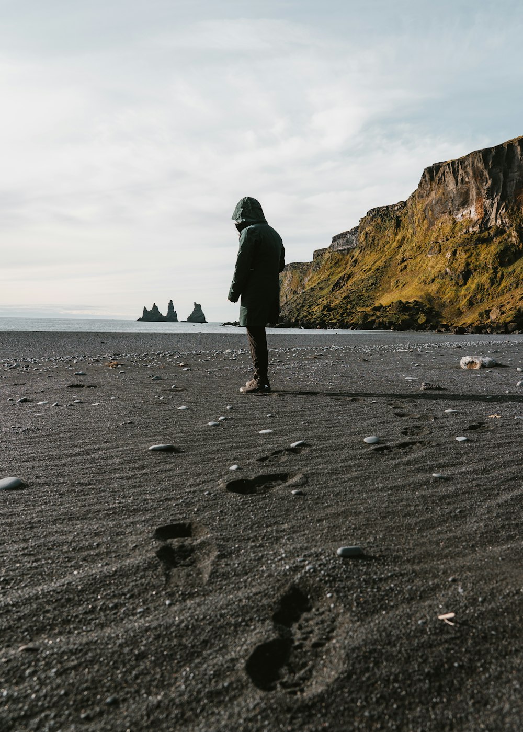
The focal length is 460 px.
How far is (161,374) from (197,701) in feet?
26.8

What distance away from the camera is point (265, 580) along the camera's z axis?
1877 mm

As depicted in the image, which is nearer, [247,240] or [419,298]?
[247,240]

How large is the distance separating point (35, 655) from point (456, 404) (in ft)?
16.8

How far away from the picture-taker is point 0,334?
2377cm

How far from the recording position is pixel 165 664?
1.45m

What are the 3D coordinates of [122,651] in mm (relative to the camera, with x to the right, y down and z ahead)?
(-452, 928, 1497)

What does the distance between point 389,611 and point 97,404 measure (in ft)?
15.7

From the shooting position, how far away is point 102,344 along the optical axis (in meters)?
19.9

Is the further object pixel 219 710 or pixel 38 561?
pixel 38 561

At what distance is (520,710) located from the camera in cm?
129

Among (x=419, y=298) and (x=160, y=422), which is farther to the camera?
(x=419, y=298)

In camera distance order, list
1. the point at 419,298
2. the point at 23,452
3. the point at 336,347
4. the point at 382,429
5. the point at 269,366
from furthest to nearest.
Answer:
the point at 419,298 → the point at 336,347 → the point at 269,366 → the point at 382,429 → the point at 23,452

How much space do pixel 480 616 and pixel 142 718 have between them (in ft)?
3.90

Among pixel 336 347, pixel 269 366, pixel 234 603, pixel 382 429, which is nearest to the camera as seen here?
pixel 234 603

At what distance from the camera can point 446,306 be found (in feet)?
239

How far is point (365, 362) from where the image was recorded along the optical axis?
1152 centimetres

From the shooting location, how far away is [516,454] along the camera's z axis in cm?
354

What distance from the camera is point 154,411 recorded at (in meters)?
5.36

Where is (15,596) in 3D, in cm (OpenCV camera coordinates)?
(-94, 88, 177)

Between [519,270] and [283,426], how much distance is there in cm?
7532

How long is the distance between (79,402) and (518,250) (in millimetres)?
78758

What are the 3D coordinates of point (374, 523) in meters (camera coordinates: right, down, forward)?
(0.59, 0.82, 2.41)
